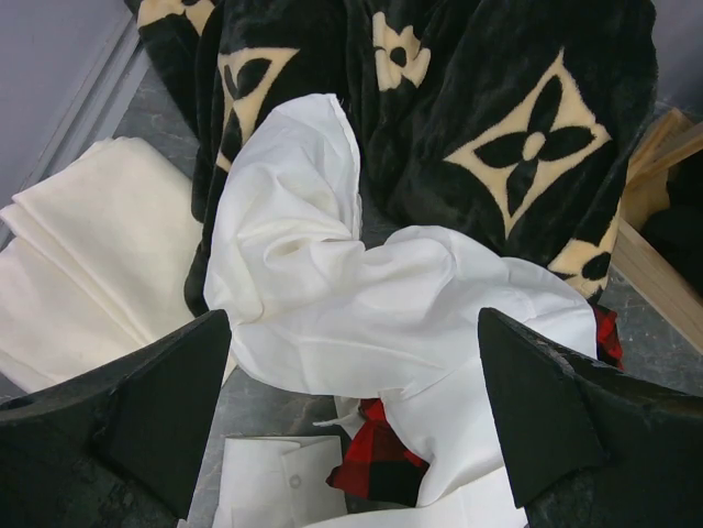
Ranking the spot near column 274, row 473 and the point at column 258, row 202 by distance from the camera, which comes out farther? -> the spot near column 274, row 473
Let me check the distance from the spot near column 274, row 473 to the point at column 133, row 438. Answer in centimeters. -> approximately 33.9 centimeters
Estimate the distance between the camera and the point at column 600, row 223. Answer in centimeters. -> approximately 39.1 centimeters
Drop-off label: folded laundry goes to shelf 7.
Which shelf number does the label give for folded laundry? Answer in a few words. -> Shelf 7.
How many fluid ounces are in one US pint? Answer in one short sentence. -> One US pint is 16 US fluid ounces.
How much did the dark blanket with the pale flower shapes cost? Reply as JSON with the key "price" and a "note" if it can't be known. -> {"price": null, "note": "The photo can't show what the blanket cost."}
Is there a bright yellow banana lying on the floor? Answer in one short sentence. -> No, there is no banana on the floor.
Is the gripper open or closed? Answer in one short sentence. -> The gripper is open.
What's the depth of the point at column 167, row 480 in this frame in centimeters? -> approximately 10.0 centimeters
